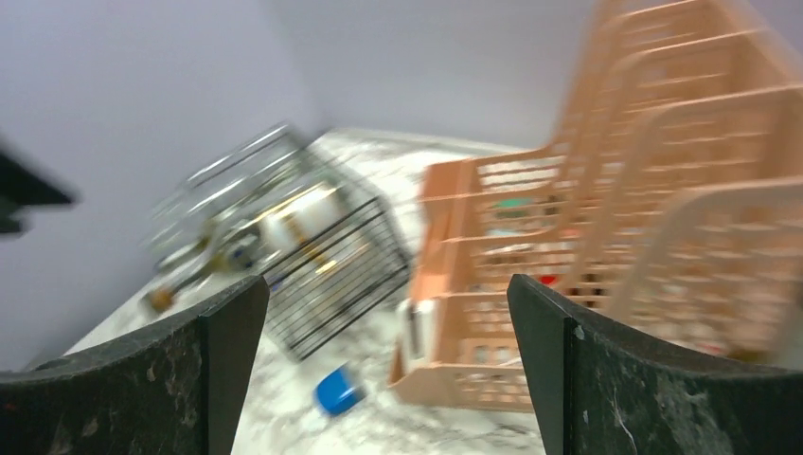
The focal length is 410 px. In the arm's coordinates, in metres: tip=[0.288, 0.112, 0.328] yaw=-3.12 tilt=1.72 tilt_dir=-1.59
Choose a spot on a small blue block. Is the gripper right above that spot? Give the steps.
Small blue block: pixel (338, 393)
Spot straight below the gripper: below the picture
Gap right in the picture ≈ -0.159 m
Gap up in the picture ≈ 0.125 m
Picture right, in the arm's axes = (cos(yaw), sin(yaw)) = (cos(-3.12), sin(-3.12)) = (-1.000, -0.022)
Picture up, in the arm's axes = (-sin(yaw), cos(yaw)) = (0.022, -1.000)
Move = gap right × picture right + gap up × picture up = -0.159 × (-1.000, -0.022) + 0.125 × (0.022, -1.000) = (0.162, -0.122) m
Goal = tip + move = (0.288, 0.112) + (0.162, -0.122) = (0.450, -0.010) m
Distance to move = √(0.162² + (-0.122)²) = 0.203 m
Lined up (within 0.02 m)? 0.203 ≥ 0.02, so no
